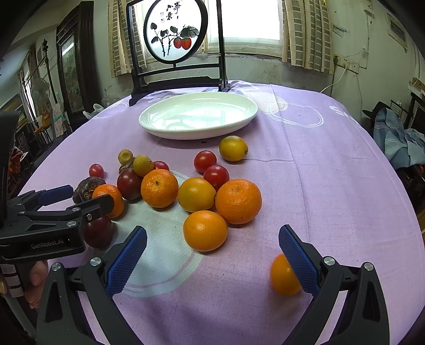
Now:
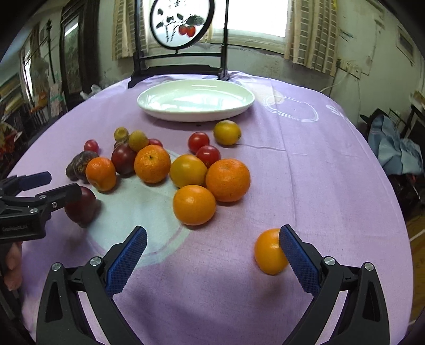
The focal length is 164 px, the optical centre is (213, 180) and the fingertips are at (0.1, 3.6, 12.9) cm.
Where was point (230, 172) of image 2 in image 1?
[240, 194]
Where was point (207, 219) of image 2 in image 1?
[219, 244]
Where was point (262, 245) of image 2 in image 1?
[278, 267]
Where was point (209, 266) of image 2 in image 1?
[224, 290]
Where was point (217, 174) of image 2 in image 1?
[226, 197]
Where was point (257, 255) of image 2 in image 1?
[273, 277]
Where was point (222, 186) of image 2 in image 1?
[232, 210]
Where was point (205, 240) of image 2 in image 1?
[219, 264]
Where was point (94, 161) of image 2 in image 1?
[99, 189]
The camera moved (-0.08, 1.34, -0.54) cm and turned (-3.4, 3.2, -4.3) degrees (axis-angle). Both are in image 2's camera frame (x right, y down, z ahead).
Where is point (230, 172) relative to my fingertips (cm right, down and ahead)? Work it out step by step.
In image 1: (240, 194)
Lens distortion: small
With the camera's turn undone = (240, 194) rotated by (3.4, -3.2, 4.3) degrees = (230, 186)
Disparity in y = 186 - 172 = 14 px
Pixels from centre = 186 - 180 = 6 px
Depth = (focal length * move down - pixels from centre * move ahead) / disparity = (164 * 1.34 - 6 * (-0.54)) / 14 = (219.76 - (-3.24)) / 14 = 223 / 14 = 15.9 cm
Right of the camera = (x - centre x) * depth / focal length = (230 - 213) * 15.9 / 164 = 1.6 cm
Down from the camera = (y - centre y) * depth / focal length = (172 - 180) * 15.9 / 164 = -0.8 cm
From the fingertips = (right, down, depth) - fingertips = (1.6, -0.8, 15.9) - (0.1, 3.6, 12.9) = (1.5, -4.4, 3.0) cm
Between the fingers? no
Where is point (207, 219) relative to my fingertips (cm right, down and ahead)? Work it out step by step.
In image 1: (219, 244)
Lens distortion: too large to triangulate
Estimated depth: about 14.2 cm
Right of the camera = (x - centre x) * depth / focal length = (207 - 213) * 14.2 / 164 = -0.5 cm
Down from the camera = (y - centre y) * depth / focal length = (219 - 180) * 14.2 / 164 = 3.4 cm
From the fingertips = (right, down, depth) - fingertips = (-0.5, 3.4, 14.2) - (0.1, 3.6, 12.9) = (-0.6, -0.2, 1.3) cm
Between the fingers? maybe
